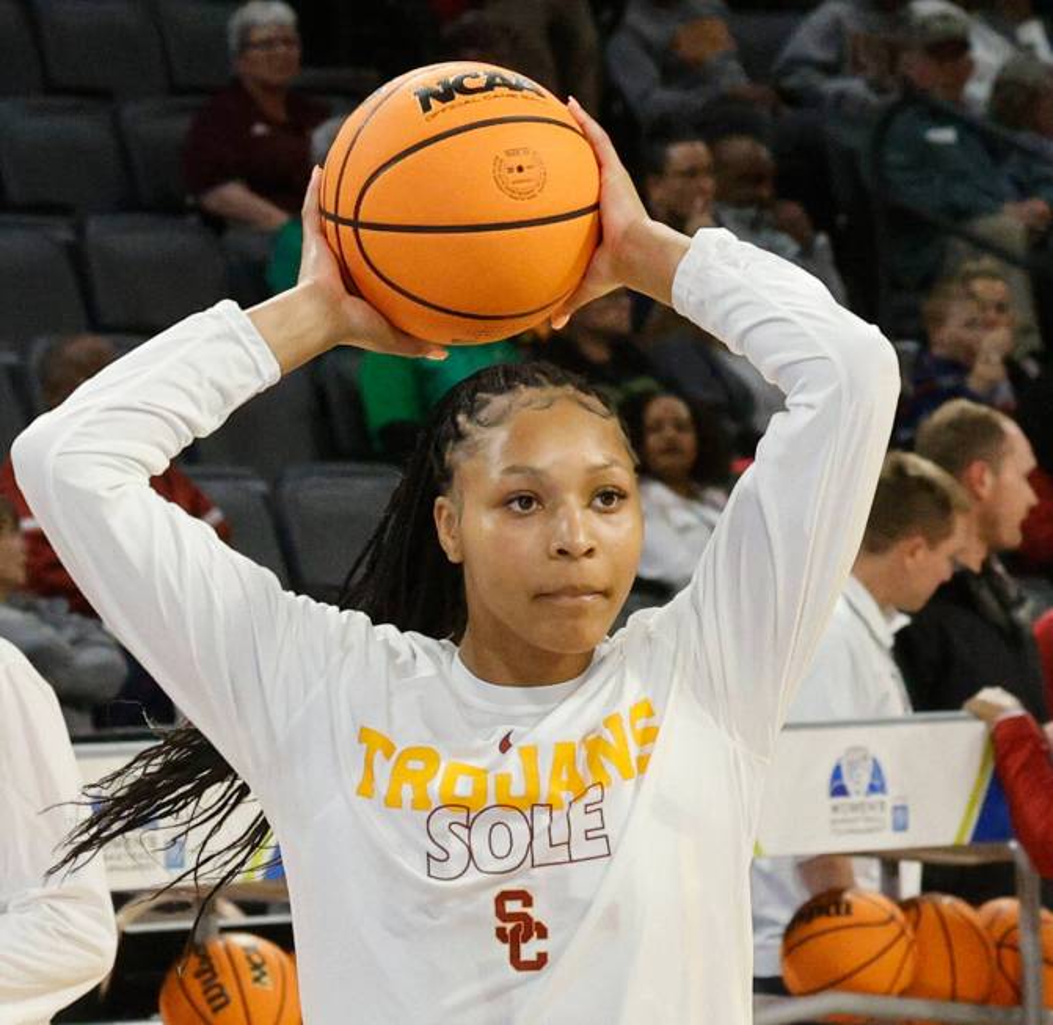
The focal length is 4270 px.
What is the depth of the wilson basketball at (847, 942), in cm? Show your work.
Edges: (782, 942), (913, 942)
Physical span ≈ 27.8 cm
Span in pixels = 913 − 782 = 131 px
Distance = focal length × physical span ÷ span in pixels = 4270 × 27.8 ÷ 131 = 906.2 cm
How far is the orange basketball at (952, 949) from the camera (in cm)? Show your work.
Edges: (946, 896), (946, 1001)
Physical span ≈ 22.7 cm
Span in pixels = 1001 − 896 = 105 px
Distance = focal length × physical span ÷ span in pixels = 4270 × 22.7 ÷ 105 = 923.1 cm
